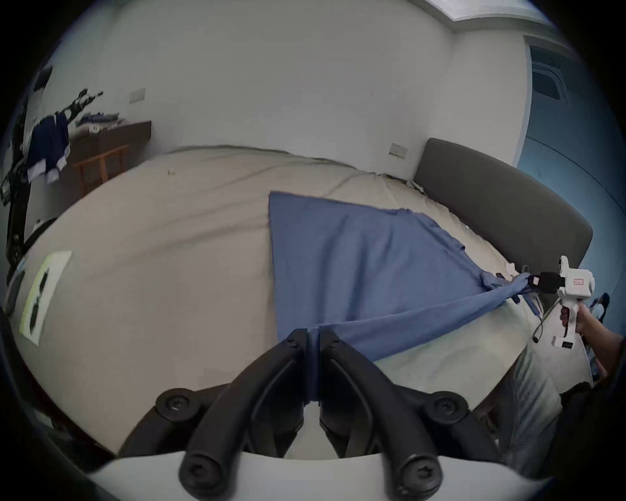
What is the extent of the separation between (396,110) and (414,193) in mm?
718

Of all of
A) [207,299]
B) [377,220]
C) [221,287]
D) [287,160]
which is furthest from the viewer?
[287,160]

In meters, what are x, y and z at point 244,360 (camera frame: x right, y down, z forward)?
(-0.072, 0.114, 0.163)

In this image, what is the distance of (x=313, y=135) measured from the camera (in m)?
1.180

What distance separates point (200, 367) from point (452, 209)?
1498mm

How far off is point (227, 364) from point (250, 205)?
1.208 feet

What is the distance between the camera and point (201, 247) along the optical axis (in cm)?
27.8

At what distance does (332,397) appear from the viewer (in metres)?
0.073

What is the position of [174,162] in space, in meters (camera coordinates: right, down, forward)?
(-0.665, -0.426, 0.659)

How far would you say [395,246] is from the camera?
1.365 ft

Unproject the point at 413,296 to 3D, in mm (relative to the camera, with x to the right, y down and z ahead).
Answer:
(173, 79, 285)

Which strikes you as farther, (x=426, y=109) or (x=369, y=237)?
(x=426, y=109)

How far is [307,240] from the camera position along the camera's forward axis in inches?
13.67

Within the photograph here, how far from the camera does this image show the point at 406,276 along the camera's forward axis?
1.079 feet

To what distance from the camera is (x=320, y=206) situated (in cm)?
49.8

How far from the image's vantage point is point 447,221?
30.86 inches

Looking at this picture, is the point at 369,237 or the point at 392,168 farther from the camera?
the point at 392,168

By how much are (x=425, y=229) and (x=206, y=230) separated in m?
0.669

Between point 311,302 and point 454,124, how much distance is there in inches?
79.96

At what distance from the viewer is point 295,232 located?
14.33 inches

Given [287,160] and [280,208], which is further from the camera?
[287,160]

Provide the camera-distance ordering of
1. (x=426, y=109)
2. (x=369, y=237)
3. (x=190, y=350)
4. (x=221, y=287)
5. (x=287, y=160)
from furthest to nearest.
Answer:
(x=426, y=109) → (x=287, y=160) → (x=369, y=237) → (x=221, y=287) → (x=190, y=350)

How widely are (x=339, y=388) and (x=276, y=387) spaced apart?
29 millimetres
